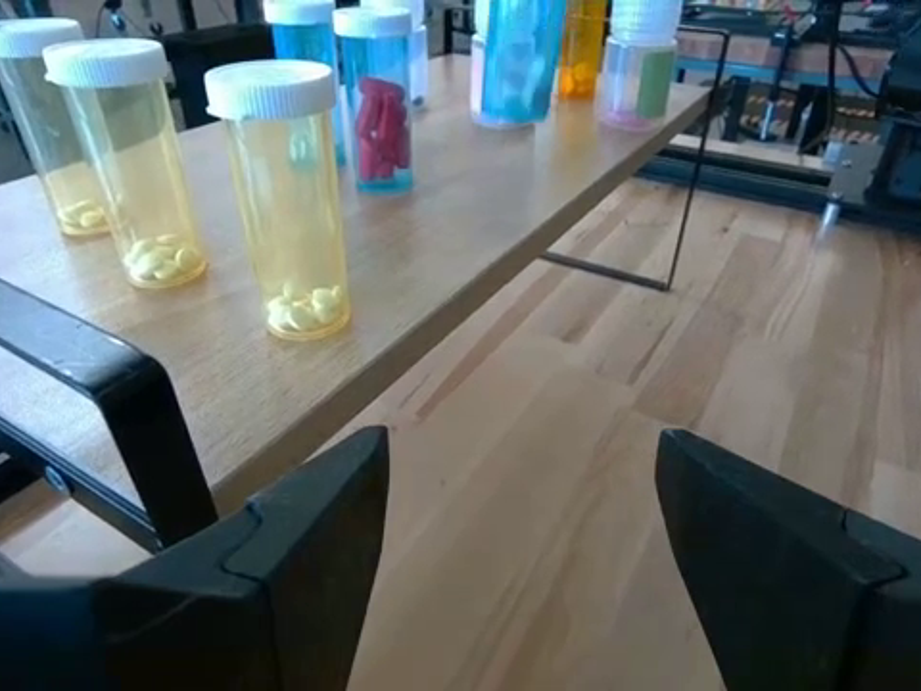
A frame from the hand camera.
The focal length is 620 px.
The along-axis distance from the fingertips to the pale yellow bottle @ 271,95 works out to 35 mm.
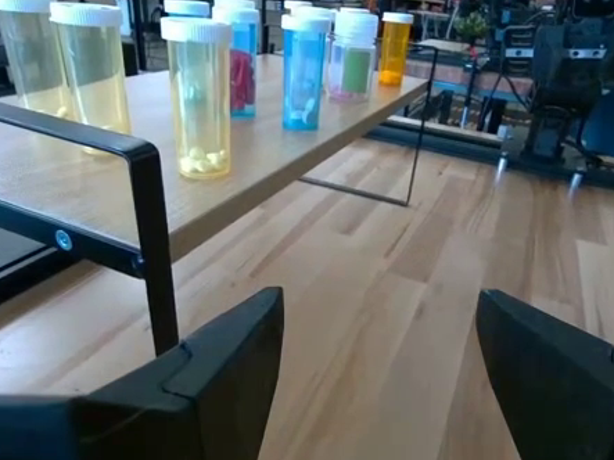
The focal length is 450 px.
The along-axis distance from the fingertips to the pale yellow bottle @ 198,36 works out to 82 mm.
